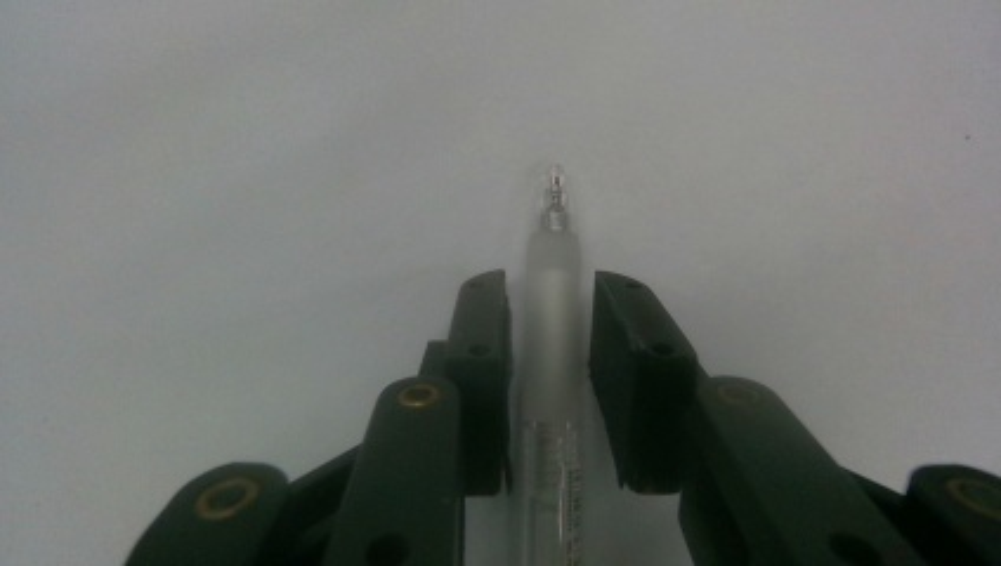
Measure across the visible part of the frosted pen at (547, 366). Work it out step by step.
Actual span ≈ 1.1 cm
Edges: (523, 366), (582, 367)
Apparent span = √((582 − 523)² + (367 − 366)²) = 59 px
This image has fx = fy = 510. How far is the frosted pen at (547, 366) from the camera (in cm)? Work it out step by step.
Distance from the camera = focal length × actual span ÷ apparent span = 510 × 1.1 ÷ 59 = 9.5 cm
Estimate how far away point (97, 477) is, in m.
0.105
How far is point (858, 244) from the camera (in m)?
0.116
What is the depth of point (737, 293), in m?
0.113
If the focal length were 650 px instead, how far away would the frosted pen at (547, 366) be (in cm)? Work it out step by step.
Distance from the camera = focal length × actual span ÷ apparent span = 650 × 1.1 ÷ 59 = 12.1 cm
